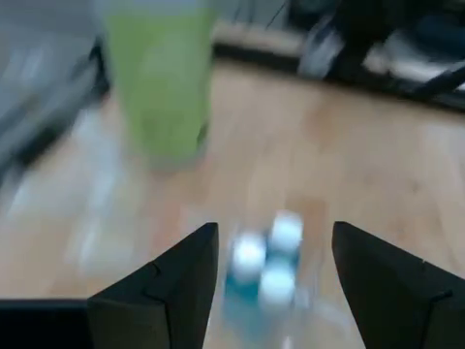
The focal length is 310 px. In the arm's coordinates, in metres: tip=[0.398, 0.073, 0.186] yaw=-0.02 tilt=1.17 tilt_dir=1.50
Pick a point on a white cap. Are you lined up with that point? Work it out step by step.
White cap: at (286, 233)
Spot straight below the gripper: below the picture
Error right in the picture ~ 0.029 m
Error up in the picture ~ 0.068 m
Picture right, in the arm's axes = (cos(yaw), sin(yaw)) = (cos(-0.02), sin(-0.02)) = (1.000, -0.020)
Picture up, in the arm's axes = (-sin(yaw), cos(yaw)) = (0.020, 1.000)
Move = error right * picture right + error up * picture up = 0.029 * (1.000, -0.020) + 0.068 * (0.020, 1.000) = (0.030, 0.067) m
New position = tip + move = (0.398, 0.073) + (0.030, 0.067) = (0.428, 0.140) m
Distance to move = sqrt(0.030**2 + 0.067**2) = 0.073 m
Lined up (within 0.02 m)? 0.073 >= 0.02, so no
